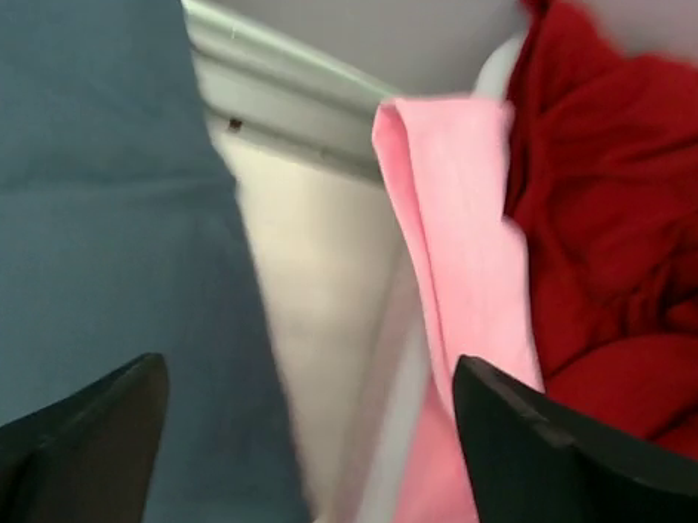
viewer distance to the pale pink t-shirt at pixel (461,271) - 22 cm
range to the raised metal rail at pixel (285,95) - 33 cm
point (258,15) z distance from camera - 31 cm
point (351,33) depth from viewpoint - 31 cm
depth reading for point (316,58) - 33 cm
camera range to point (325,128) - 33 cm
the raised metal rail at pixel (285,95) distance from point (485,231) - 16 cm
